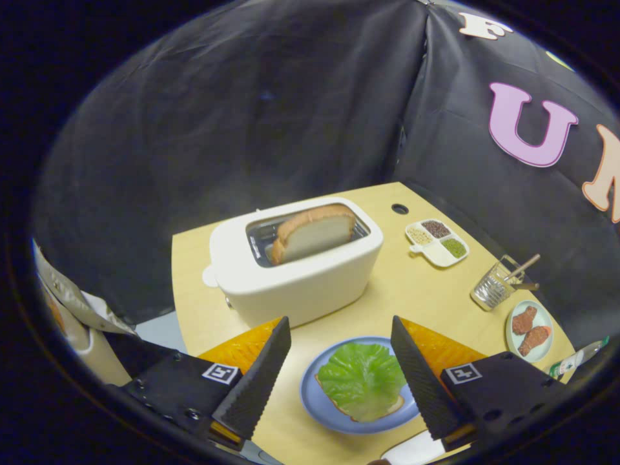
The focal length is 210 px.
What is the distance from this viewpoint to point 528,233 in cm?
40.0

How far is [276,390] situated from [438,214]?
2.291 ft

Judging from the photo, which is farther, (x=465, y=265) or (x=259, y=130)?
(x=259, y=130)

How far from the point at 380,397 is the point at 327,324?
169mm

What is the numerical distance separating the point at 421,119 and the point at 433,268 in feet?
2.17

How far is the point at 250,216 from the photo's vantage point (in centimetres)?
28.5

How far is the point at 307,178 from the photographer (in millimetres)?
748

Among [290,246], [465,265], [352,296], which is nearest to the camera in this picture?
[290,246]

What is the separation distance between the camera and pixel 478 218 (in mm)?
586

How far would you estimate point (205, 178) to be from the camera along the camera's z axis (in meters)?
0.58

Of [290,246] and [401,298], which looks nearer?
[290,246]

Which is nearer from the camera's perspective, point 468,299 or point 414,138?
point 468,299

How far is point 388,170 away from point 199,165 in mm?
751

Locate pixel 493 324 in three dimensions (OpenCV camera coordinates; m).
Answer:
(0.386, 0.233, 0.286)

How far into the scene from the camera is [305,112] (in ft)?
1.88

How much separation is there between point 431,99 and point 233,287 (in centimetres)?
90.6

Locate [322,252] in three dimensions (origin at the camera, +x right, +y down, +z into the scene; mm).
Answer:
(14, 26, 242)

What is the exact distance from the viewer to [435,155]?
66.5 centimetres

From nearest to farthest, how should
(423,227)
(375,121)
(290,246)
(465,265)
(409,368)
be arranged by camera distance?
(409,368) → (290,246) → (465,265) → (423,227) → (375,121)

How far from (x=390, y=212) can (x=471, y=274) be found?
12.33 inches

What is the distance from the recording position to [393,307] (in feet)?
1.15

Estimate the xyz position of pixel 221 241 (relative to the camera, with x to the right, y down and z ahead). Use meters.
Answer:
(-0.109, 0.011, 0.244)

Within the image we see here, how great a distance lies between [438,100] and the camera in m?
0.53
